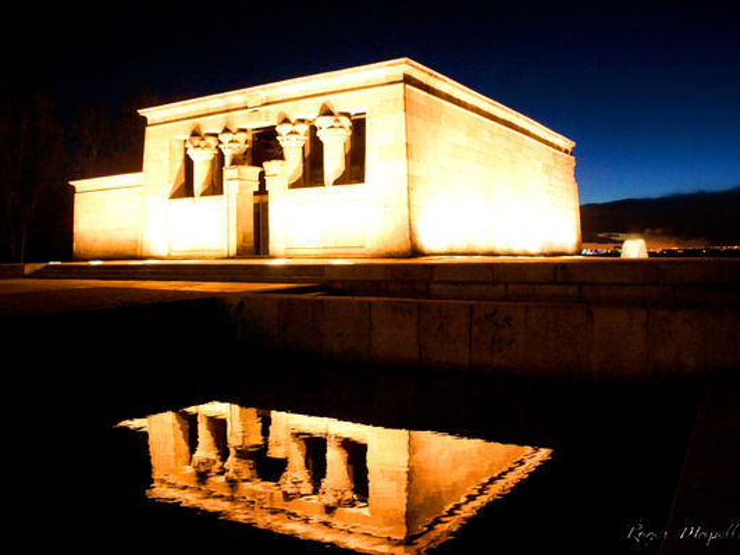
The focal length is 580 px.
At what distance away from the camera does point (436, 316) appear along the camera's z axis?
653 centimetres

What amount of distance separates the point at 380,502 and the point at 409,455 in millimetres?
754

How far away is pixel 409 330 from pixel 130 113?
34.5 meters

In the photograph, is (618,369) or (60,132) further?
(60,132)

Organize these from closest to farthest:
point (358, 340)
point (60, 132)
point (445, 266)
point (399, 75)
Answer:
point (358, 340), point (445, 266), point (399, 75), point (60, 132)

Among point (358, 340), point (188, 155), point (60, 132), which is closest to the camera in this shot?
point (358, 340)

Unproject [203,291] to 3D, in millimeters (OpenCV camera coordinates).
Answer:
(-2441, 204, 8365)

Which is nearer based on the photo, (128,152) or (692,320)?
(692,320)

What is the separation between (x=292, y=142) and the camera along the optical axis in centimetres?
1591

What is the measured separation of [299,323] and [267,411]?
2.30 m

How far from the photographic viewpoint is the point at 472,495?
317cm

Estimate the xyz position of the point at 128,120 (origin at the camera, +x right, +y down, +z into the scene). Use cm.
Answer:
(-1500, -977, 3519)

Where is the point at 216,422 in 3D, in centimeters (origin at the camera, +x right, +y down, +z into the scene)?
(-123, 116, 457)

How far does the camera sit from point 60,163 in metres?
29.5

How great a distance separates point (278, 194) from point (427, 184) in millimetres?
4151

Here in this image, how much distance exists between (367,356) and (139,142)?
110ft

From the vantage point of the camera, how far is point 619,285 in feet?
24.9

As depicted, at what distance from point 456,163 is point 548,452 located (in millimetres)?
13425

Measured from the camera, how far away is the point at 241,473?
3.53 metres

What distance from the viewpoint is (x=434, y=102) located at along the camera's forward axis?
15.7 meters

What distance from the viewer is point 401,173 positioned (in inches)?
558

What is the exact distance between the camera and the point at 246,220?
55.7 ft

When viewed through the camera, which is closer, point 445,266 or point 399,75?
point 445,266
